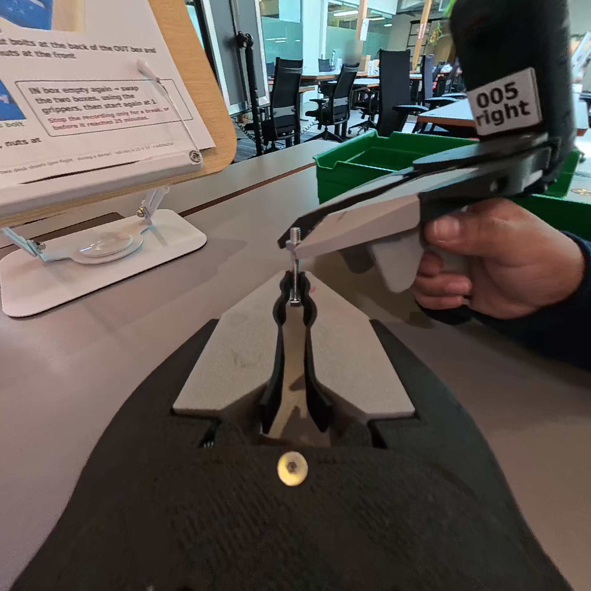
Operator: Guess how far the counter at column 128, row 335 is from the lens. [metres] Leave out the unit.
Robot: 0.234
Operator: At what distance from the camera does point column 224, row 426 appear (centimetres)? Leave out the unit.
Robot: 6.0
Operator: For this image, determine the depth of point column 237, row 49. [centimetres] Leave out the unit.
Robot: 69.0
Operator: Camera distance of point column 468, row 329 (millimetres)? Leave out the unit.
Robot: 238
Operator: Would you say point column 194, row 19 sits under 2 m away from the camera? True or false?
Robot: false
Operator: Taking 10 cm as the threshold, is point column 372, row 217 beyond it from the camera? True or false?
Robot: true
